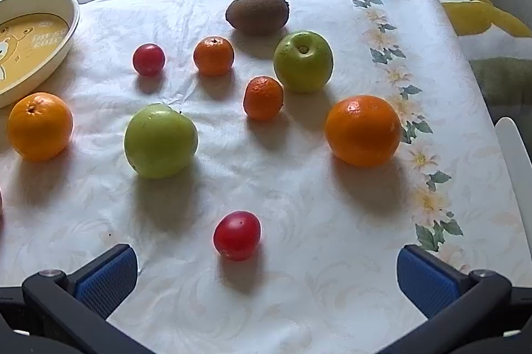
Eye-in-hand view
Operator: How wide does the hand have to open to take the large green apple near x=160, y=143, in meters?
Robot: around 0.05 meters
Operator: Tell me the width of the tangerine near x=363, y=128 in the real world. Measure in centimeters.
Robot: around 6 centimeters
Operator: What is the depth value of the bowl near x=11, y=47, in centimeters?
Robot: around 39 centimeters
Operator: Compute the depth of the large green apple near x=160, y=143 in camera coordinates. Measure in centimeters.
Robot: around 27 centimeters
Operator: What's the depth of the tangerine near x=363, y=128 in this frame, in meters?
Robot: around 0.29 meters
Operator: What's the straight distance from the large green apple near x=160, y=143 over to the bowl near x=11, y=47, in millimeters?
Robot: around 276 millimeters
